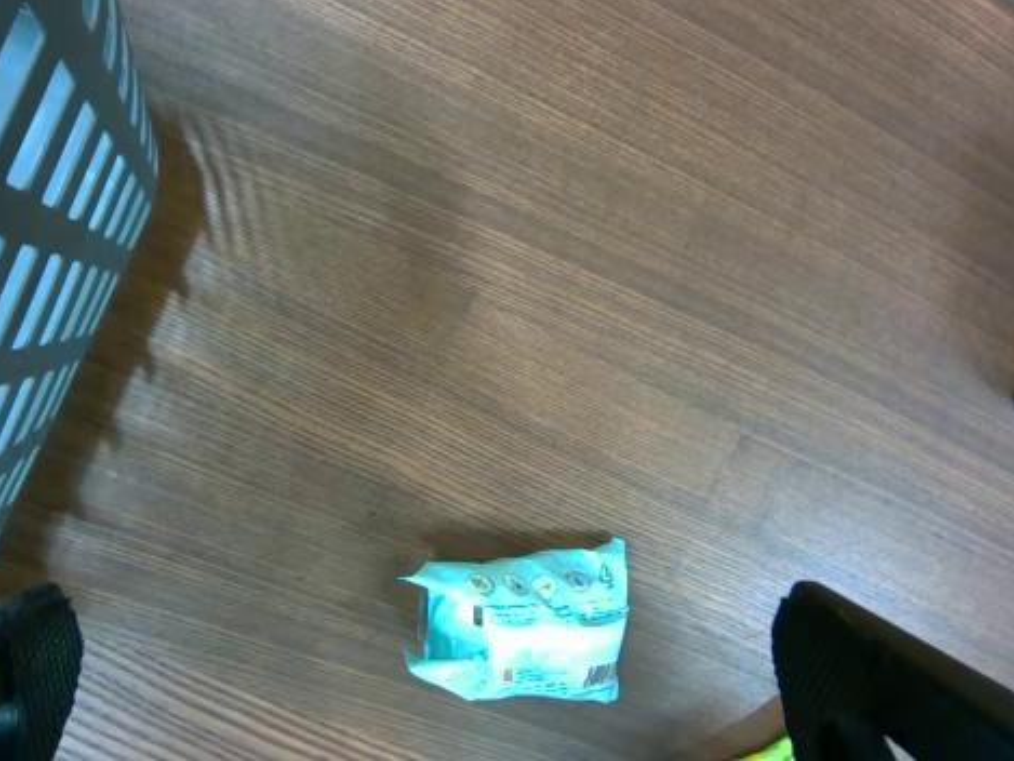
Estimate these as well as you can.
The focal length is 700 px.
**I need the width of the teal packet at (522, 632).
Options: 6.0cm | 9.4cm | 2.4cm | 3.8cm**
6.0cm

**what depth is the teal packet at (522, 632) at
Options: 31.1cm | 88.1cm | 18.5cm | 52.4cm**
31.1cm

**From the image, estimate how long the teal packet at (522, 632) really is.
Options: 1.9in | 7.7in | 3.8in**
3.8in

